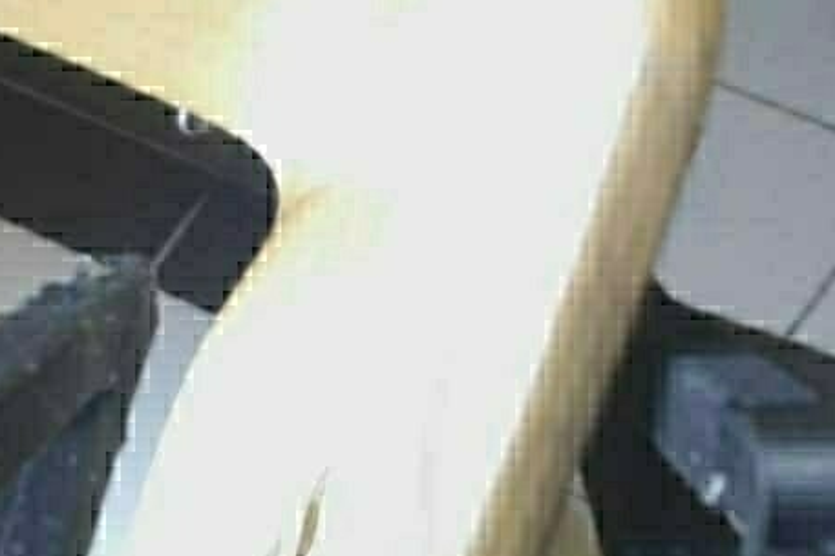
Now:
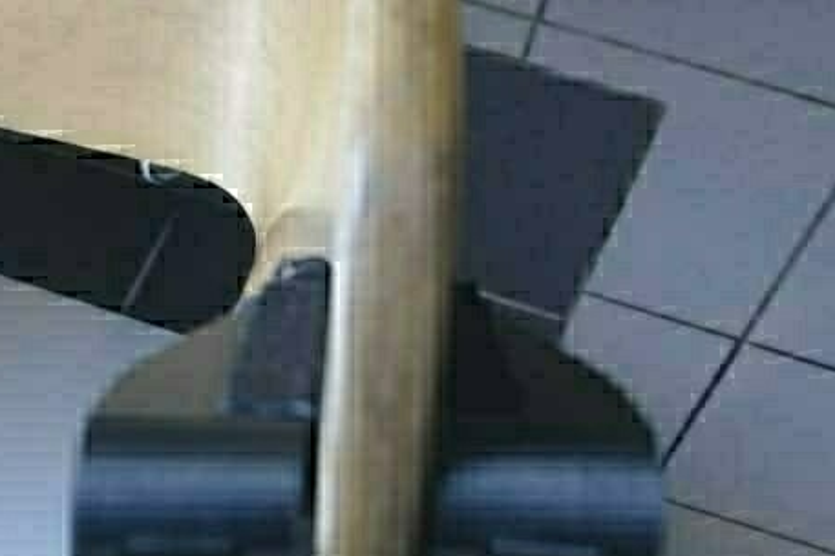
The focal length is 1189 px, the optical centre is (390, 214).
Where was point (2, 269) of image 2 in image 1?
[32, 225]
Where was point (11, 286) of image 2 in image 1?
[40, 241]
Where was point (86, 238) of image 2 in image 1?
[117, 203]
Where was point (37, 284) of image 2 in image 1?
[60, 240]
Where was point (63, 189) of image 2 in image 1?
[99, 155]
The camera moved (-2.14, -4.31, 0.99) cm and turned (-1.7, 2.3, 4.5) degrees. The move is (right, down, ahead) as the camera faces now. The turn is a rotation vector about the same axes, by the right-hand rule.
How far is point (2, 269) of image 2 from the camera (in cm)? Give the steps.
Match in image 1: (32, 225)
Lens distortion: small
Corrected for the turn = (32, 225) rotated by (1.7, -2.3, -4.5) degrees = (-20, 220)
Parallax in y = 220 - 269 = -49 px
Pixels from centre = 220 - 214 = 6 px
Depth = (focal length * move down - pixels from centre * move ahead) / parallax = (1189 * (-4.31) - 6 * 0.99) / (-49) = (-5124.59 - 5.94) / (-49) = -5130.53 / (-49) = 104.7 cm
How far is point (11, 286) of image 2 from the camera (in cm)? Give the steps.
Match in image 1: (40, 241)
Lens distortion: small
Corrected for the turn = (40, 241) rotated by (1.7, -2.3, -4.5) degrees = (-10, 235)
Parallax in y = 235 - 286 = -51 px
Pixels from centre = 235 - 214 = 21 px
Depth = (focal length * move down - pixels from centre * move ahead) / parallax = (1189 * (-4.31) - 21 * 0.99) / (-51) = (-5124.59 - 20.79) / (-51) = -5145.38 / (-51) = 100.9 cm
